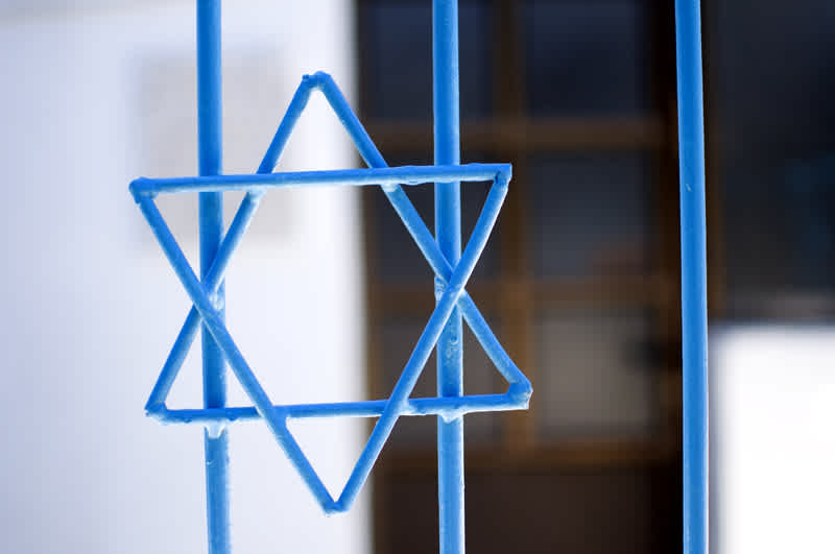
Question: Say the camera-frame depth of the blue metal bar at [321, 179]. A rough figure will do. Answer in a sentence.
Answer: In camera coordinates, the blue metal bar at [321, 179] has a depth of 0.39 meters.

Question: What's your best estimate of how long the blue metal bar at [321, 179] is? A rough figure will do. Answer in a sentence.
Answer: At its longest, the blue metal bar at [321, 179] measures roughly 0.18 meters.

